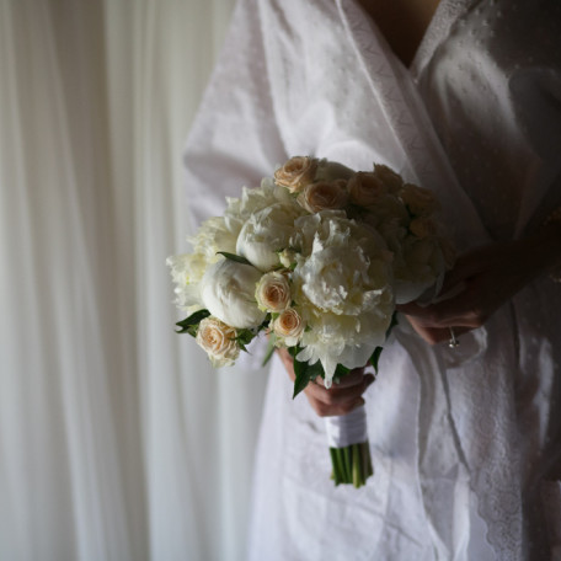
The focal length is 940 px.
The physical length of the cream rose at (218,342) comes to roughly 1.7 in.
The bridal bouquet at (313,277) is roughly 8.3 in across.
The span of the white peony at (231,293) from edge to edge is 2.3 in.
